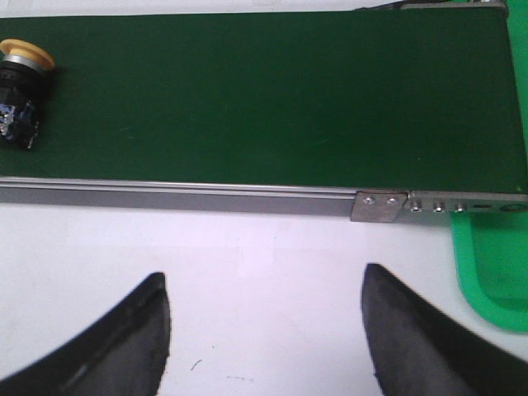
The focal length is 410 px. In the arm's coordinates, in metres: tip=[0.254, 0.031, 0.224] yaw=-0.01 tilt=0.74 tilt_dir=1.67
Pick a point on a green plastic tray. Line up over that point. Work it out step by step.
Green plastic tray: at (490, 241)
Going straight down, the gripper lands at: (301, 332)
Error right in the image ≈ 0.152 m
Error up in the image ≈ 0.065 m
Image right, in the arm's axes = (cos(yaw), sin(yaw)) = (cos(-0.01), sin(-0.01)) = (1.000, -0.010)
Image up, in the arm's axes = (-sin(yaw), cos(yaw)) = (0.010, 1.000)
Move = error right × image right + error up × image up = 0.152 × (1.000, -0.010) + 0.065 × (0.010, 1.000) = (0.153, 0.063) m
New position = tip + move = (0.254, 0.031) + (0.153, 0.063) = (0.407, 0.094) m
Length of the move = √(0.153² + 0.063²) = 0.165 m
Lined up to begin with (within 0.02 m)? 0.165 ≥ 0.02, so no
